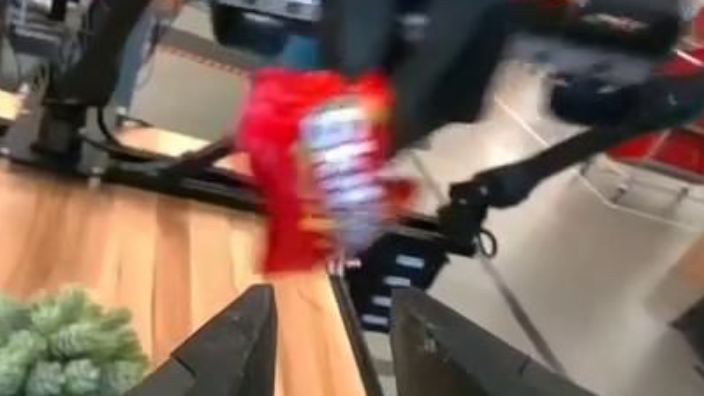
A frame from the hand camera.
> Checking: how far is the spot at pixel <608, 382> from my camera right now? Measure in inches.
About 96.3 inches.
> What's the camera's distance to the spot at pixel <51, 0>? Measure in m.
About 2.432 meters.
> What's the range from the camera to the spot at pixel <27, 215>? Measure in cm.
About 60.2 centimeters.
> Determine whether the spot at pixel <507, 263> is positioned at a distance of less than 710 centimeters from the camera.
Yep.
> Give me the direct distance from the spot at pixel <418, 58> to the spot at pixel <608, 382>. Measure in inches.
About 102.5 inches.
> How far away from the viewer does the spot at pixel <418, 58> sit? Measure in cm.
About 19.4 centimeters.
